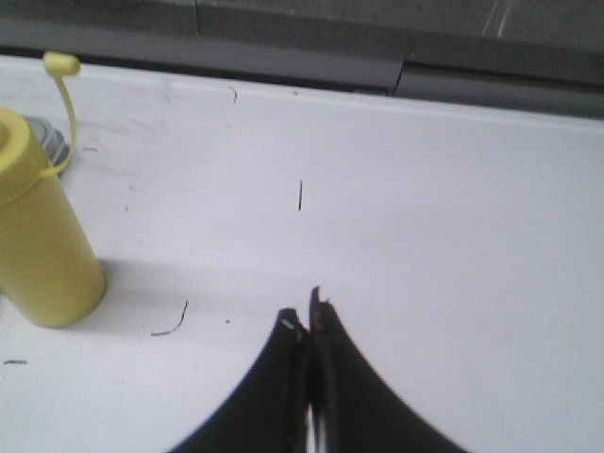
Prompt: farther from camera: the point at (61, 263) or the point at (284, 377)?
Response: The point at (61, 263) lies farther out.

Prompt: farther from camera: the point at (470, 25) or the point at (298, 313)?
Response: The point at (470, 25) lies farther out.

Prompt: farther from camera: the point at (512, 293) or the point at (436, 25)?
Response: The point at (436, 25) lies farther out.

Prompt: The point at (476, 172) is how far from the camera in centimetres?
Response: Its depth is about 49.2 cm.

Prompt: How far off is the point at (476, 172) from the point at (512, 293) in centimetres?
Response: Looks like 14.3 cm.

